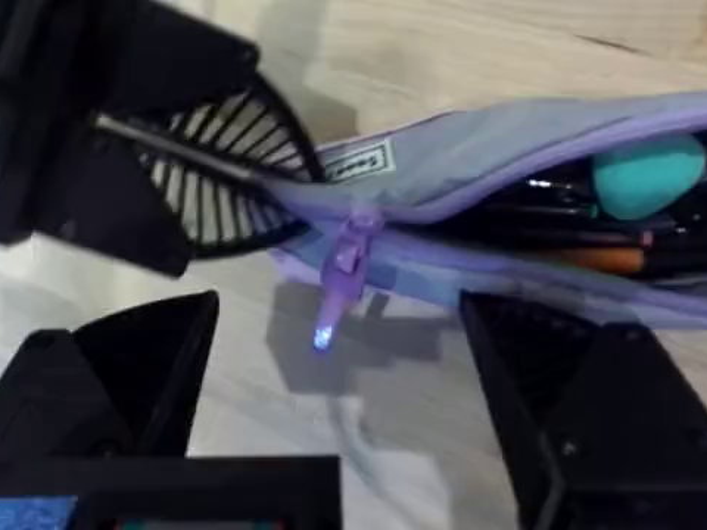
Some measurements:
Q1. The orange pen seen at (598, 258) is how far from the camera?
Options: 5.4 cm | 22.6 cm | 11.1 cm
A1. 22.6 cm

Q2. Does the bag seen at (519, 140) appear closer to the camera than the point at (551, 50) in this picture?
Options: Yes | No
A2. Yes

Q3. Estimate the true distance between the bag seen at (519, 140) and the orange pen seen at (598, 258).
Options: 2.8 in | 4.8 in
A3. 2.8 in

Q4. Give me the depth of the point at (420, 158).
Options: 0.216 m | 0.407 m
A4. 0.216 m

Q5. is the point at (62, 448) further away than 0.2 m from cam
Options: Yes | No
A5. No

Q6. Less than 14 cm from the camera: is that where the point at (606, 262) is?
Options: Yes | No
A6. No

